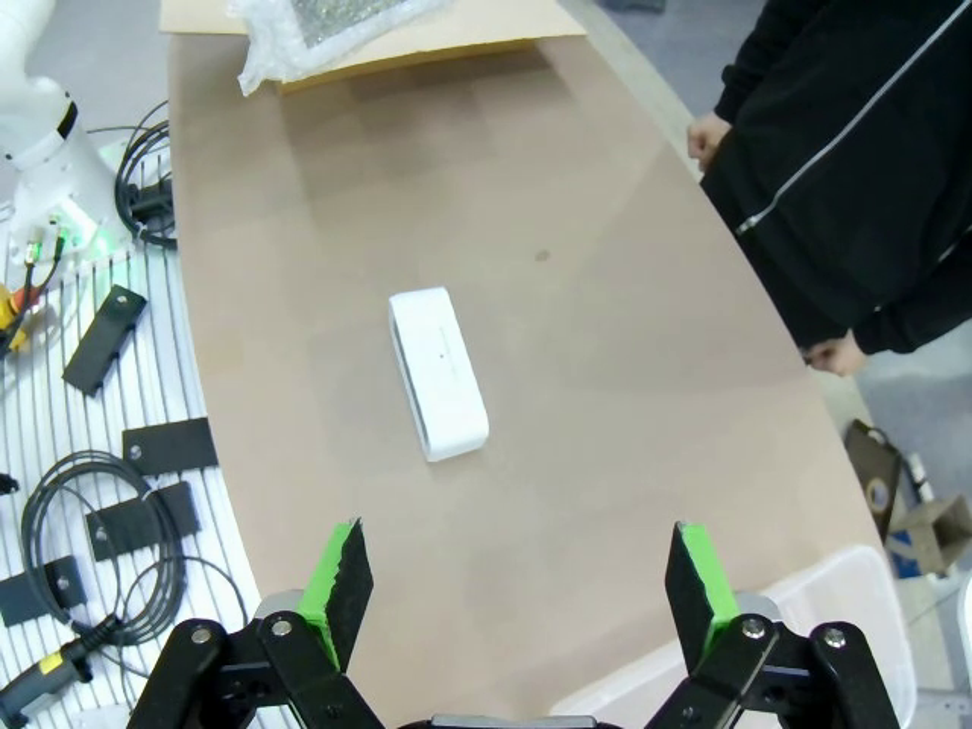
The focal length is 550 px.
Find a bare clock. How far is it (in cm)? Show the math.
Position in the image: (439, 374)
Opposite edges: (415, 290), (460, 454)
Apparent size = √((460 − 415)² + (454 − 290)²) = 170 px
Real size ≈ 13.7 cm
Distance = focal length × real size ÷ apparent size = 550 × 13.7 ÷ 170 = 44.3 cm
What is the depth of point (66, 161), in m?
0.537
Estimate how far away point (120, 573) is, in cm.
50.9
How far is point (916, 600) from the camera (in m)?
1.346
